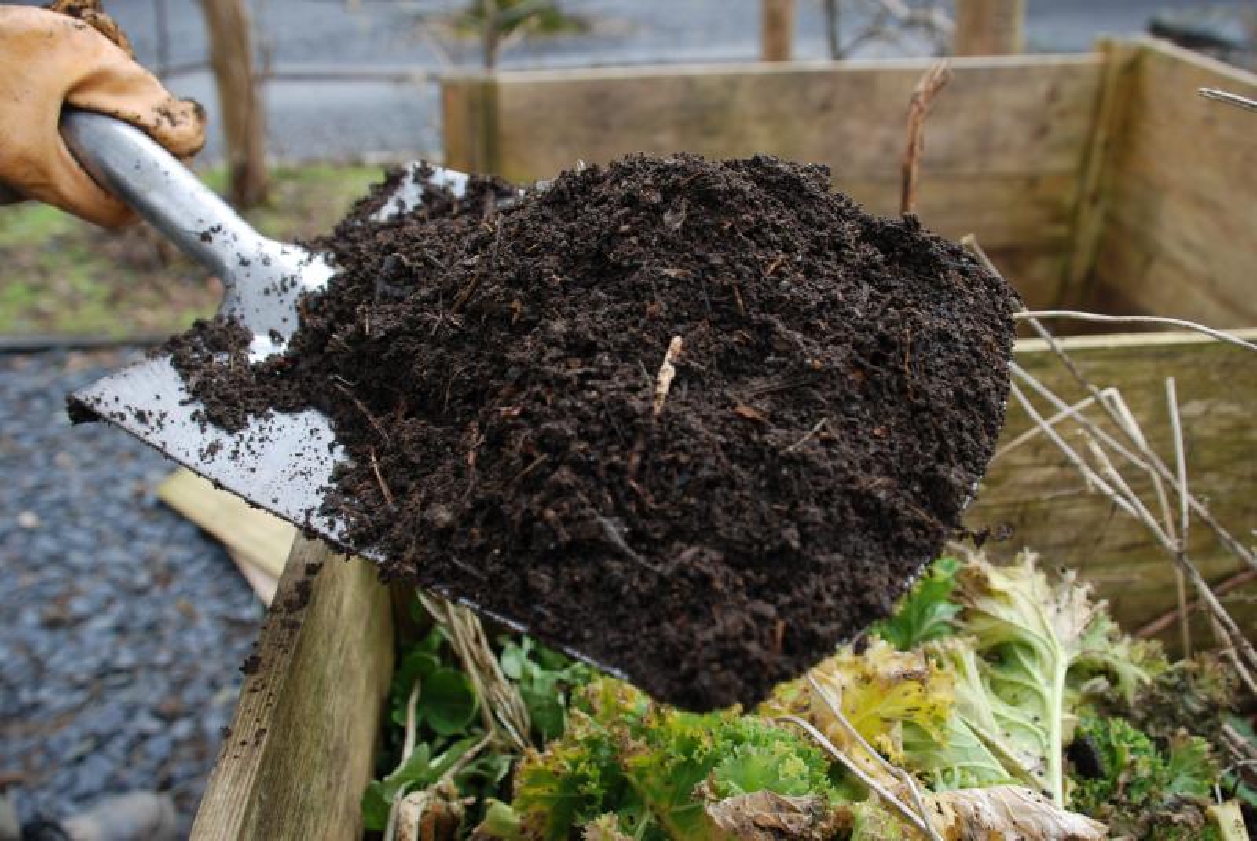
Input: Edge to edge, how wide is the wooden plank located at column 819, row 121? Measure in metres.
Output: The true width of the wooden plank located at column 819, row 121 is 0.16 metres.
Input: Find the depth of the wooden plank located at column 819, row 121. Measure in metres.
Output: The wooden plank located at column 819, row 121 is at a depth of 2.03 metres.
